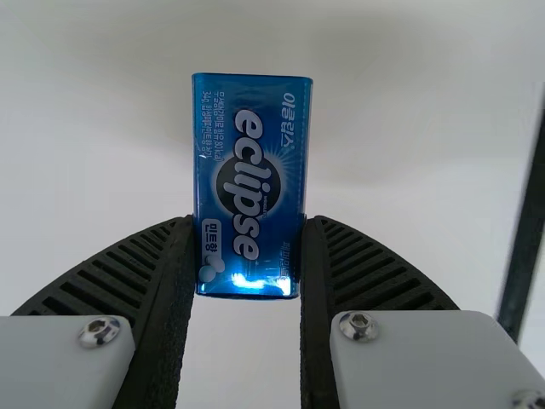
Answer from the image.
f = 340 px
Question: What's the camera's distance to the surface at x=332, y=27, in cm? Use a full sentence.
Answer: The distance from the camera to the surface at x=332, y=27 is 17.9 centimetres.

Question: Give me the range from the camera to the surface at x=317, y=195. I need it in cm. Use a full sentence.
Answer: From the lens, the surface at x=317, y=195 is about 19.5 centimetres away.

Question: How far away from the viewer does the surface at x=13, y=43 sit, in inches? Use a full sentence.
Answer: The surface at x=13, y=43 sits 7.1 inches from the camera.

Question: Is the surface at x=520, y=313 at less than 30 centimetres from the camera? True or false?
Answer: True

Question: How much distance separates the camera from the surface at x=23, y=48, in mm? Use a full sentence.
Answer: The z-distance from the camera to the surface at x=23, y=48 is 182 millimetres.

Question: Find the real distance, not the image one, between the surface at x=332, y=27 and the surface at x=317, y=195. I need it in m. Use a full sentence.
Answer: The 3D distance between the surface at x=332, y=27 and the surface at x=317, y=195 comes to 0.092 metres.

